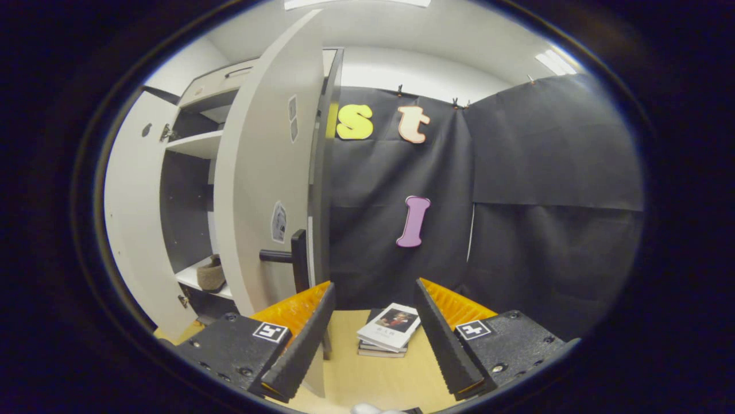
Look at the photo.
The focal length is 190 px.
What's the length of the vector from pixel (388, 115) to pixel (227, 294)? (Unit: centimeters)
114.4cm
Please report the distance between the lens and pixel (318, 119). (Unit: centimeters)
31.6cm
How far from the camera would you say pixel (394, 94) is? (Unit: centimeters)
90.4cm
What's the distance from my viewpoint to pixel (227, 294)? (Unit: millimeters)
320mm
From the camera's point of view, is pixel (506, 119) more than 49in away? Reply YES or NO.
NO
